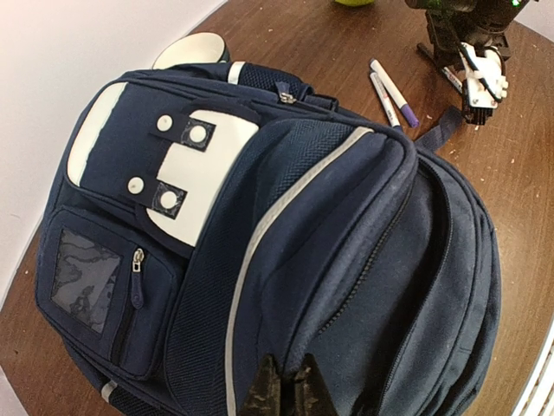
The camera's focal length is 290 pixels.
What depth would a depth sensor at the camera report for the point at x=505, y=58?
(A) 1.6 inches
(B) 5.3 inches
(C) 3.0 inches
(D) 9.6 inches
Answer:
D
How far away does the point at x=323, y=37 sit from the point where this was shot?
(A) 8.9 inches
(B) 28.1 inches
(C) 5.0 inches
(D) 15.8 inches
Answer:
D
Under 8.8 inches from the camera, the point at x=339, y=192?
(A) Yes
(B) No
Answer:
A
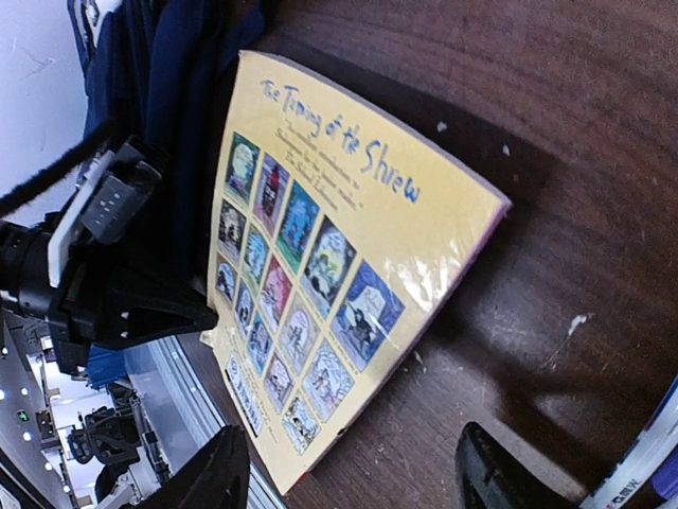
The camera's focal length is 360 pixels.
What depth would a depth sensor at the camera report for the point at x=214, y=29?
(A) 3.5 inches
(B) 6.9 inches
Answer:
B
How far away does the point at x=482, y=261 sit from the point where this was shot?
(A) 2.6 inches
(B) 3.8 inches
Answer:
B
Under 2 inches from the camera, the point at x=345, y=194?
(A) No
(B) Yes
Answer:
A
